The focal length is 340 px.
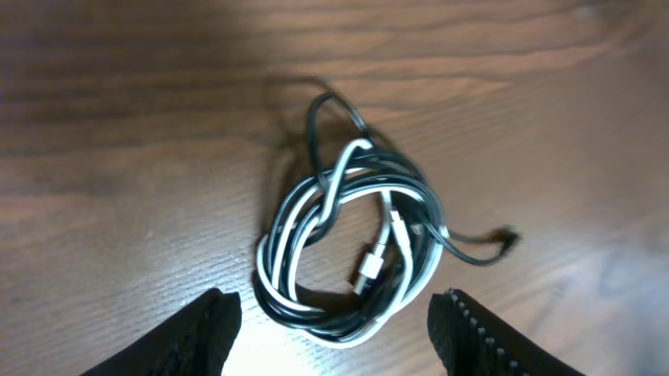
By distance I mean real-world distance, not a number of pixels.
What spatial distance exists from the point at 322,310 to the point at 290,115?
0.11 metres

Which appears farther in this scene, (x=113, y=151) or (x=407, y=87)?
(x=407, y=87)

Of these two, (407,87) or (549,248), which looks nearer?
(407,87)

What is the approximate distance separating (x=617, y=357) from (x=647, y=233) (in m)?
0.13

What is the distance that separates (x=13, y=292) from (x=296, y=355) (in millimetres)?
141

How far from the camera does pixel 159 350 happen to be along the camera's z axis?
6.2 cm

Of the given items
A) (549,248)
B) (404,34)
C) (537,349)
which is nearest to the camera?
(537,349)

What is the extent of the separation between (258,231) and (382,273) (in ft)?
0.27

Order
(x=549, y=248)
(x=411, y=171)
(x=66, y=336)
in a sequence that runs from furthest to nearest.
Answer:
(x=549, y=248)
(x=411, y=171)
(x=66, y=336)

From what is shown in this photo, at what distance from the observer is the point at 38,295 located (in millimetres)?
152

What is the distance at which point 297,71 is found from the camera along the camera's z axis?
198mm

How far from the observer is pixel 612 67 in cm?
32.4

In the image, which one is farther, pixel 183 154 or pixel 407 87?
pixel 407 87

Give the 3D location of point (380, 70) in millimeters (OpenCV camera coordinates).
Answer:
(30, -76, 220)

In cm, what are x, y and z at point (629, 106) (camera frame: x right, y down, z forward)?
(29.7, -8.2, 33.8)

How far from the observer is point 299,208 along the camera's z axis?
0.580ft

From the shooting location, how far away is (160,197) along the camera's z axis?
0.17 metres

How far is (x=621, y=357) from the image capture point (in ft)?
1.13

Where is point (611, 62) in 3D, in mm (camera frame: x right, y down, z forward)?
(268, -121, 323)

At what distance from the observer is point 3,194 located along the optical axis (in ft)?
0.48

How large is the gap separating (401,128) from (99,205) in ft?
0.58

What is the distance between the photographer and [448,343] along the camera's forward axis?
0.300 ft

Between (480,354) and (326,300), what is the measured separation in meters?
0.14
